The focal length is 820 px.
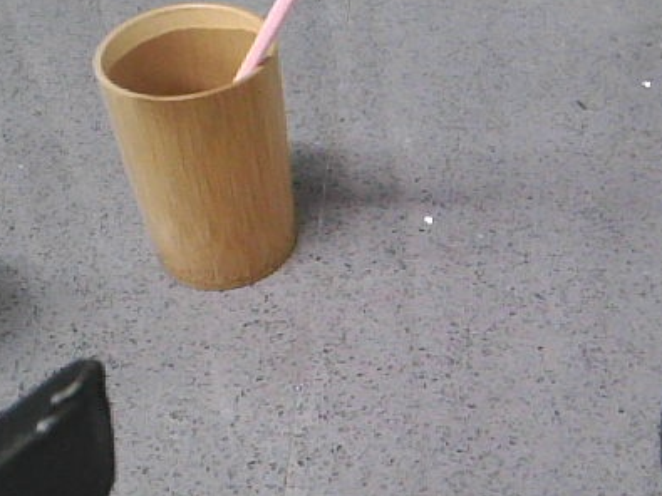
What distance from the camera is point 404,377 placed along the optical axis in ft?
1.33

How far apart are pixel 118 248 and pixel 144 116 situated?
13.5 centimetres

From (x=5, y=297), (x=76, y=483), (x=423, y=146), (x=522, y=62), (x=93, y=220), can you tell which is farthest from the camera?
(x=522, y=62)

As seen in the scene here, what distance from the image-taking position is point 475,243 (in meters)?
0.46

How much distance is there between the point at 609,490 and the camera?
0.36 metres

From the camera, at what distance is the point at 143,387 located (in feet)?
1.34

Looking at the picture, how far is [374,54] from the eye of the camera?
0.60 meters

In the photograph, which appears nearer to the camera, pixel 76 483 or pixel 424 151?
pixel 76 483

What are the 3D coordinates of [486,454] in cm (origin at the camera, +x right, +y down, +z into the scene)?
(7.0, 9.2, 37.5)

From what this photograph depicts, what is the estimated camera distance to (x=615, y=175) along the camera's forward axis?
496 millimetres

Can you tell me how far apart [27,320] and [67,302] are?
2.1cm

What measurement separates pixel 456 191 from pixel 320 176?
0.08 m

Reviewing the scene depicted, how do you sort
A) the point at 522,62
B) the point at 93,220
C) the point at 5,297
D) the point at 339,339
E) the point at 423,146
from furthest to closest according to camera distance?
1. the point at 522,62
2. the point at 423,146
3. the point at 93,220
4. the point at 5,297
5. the point at 339,339

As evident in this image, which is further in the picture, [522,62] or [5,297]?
[522,62]

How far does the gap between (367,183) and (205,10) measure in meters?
0.15

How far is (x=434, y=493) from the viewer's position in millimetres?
364

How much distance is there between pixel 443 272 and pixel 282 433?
0.12 meters

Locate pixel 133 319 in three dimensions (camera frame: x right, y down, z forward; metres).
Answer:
(-0.101, 0.036, 0.438)

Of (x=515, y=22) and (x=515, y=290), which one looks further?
(x=515, y=22)

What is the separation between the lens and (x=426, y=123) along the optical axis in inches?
21.28

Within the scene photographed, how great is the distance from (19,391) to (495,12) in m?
0.43

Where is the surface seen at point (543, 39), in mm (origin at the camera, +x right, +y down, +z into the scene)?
(159, -156, 601)

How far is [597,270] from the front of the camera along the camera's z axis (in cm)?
44.4
